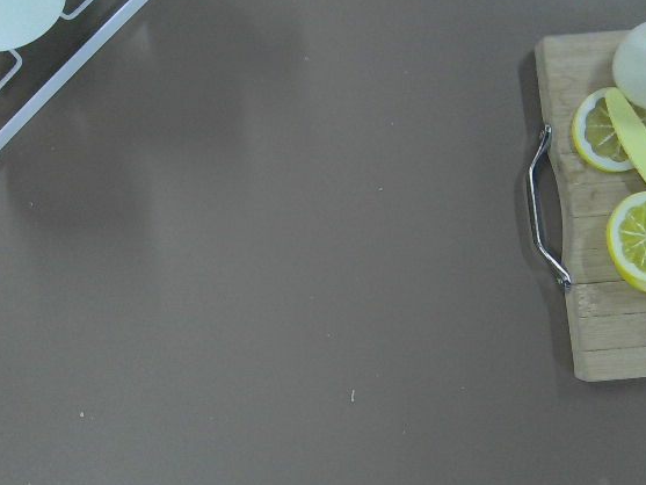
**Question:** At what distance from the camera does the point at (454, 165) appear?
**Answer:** 38.9 cm

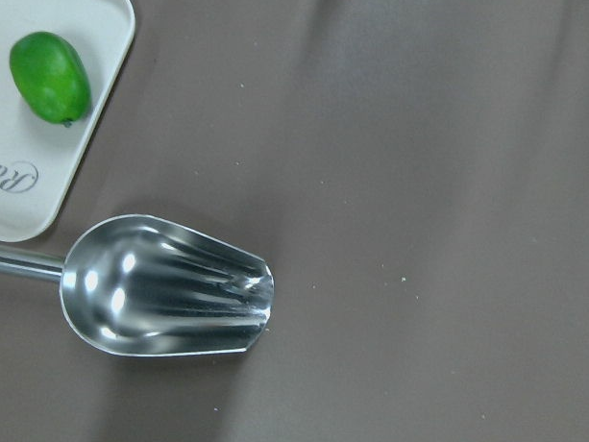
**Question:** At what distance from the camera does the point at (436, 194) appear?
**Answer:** 35.8 cm

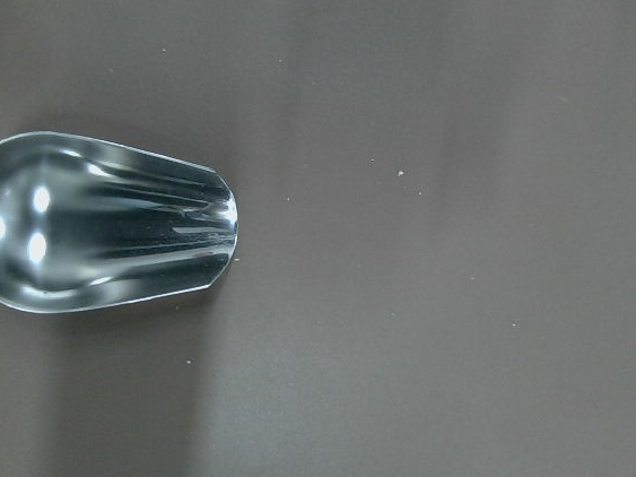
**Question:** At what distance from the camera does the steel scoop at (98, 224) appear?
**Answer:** 30.4 cm

